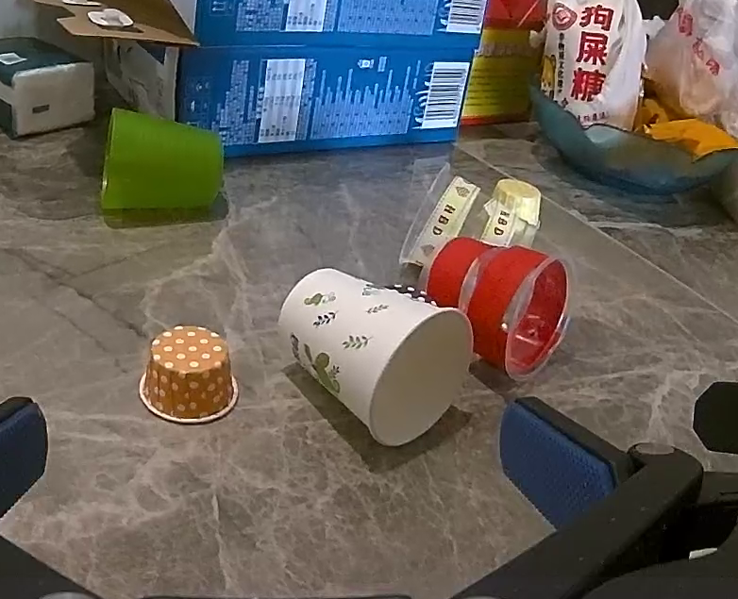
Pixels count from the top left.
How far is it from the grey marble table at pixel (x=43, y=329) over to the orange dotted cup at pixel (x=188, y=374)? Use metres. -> 0.106
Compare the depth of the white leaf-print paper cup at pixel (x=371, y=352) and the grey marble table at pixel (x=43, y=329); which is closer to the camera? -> white leaf-print paper cup
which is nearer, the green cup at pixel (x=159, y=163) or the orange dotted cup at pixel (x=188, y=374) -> orange dotted cup
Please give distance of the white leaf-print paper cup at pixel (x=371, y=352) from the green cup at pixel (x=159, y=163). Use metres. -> 0.236
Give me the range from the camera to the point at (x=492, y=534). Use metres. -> 0.301
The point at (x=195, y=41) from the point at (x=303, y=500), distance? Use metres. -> 0.368
